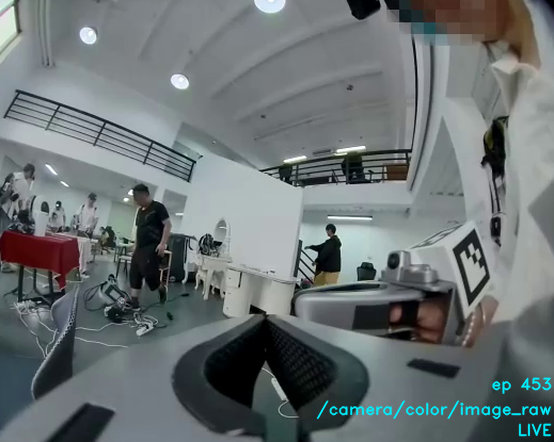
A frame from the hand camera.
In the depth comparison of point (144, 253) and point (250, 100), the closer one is point (144, 253).
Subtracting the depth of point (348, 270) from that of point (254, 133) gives two hundred eighty-three centimetres.
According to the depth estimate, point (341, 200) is three hundred eighty-nine centimetres from the camera.
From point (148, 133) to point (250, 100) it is three hundred seventy centimetres.
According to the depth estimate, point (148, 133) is three hundred seventy-five centimetres from the camera.
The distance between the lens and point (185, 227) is four hundred twenty-six centimetres.
